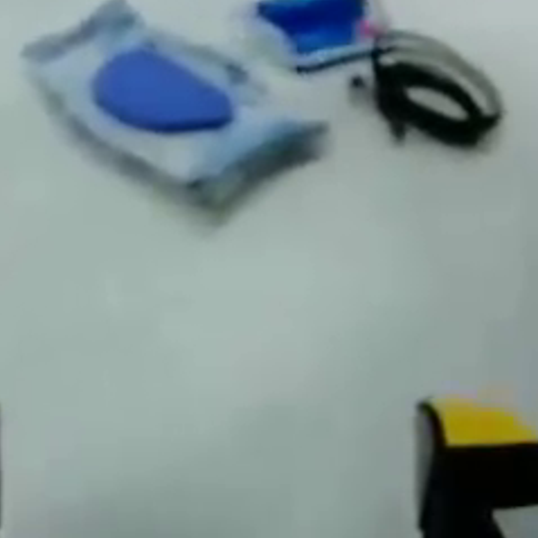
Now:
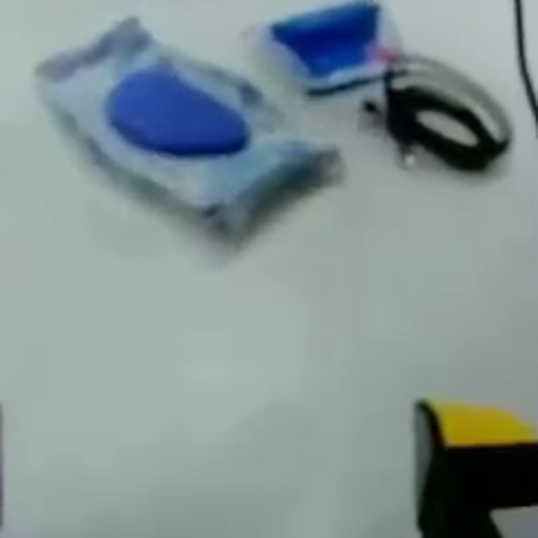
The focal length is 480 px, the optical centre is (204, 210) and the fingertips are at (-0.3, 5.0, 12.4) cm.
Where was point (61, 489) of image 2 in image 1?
[55, 478]
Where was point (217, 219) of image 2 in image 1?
[202, 194]
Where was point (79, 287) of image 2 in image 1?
[66, 264]
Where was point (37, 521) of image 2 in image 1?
[32, 510]
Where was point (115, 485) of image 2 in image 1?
[107, 469]
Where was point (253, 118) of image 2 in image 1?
[239, 95]
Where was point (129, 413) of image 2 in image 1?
[118, 394]
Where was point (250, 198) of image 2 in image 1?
[236, 173]
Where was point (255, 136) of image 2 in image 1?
[241, 112]
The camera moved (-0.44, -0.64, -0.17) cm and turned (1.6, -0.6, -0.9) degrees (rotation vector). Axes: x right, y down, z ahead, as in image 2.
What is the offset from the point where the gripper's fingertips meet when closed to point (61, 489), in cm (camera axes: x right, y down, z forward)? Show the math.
Same point in image 1: (55, 478)
Lens distortion: too large to triangulate
Estimated depth ≈ 16.0 cm
Right of the camera ≈ -5.6 cm
Down from the camera ≈ 11.0 cm
Offset = (right, down, depth) - fingertips = (-5.6, 11.0, 16.0) - (-0.3, 5.0, 12.4) = (-5.3, 6.0, 3.6) cm
Is that point where the fingertips would close? no
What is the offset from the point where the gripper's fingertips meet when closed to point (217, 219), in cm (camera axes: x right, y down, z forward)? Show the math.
Same point in image 1: (202, 194)
Lens distortion: small
Without the rotation = (202, 194) rotated by (-1.6, 0.6, 0.9) degrees = (207, 207)
Parallax in y = 207 - 219 = -12 px
Pixels from centre = 207 - 210 = -3 px
Depth = (focal length · move down - pixels from centre · move ahead) / parallax = (480 · (-0.64) - (-3) · (-0.17)) / (-12) = (-307.2 - 0.51) / (-12) = -307.71 / (-12) = 25.6 cm
Right of the camera = (x - centre x) · depth / focal length = (217 - 204) · 25.6 / 480 = 0.7 cm
Down from the camera = (y - centre y) · depth / focal length = (219 - 210) · 25.6 / 480 = 0.5 cm
Offset = (right, down, depth) - fingertips = (0.7, 0.5, 25.6) - (-0.3, 5.0, 12.4) = (1.0, -4.5, 13.2) cm
Is that point where the fingertips would close? no
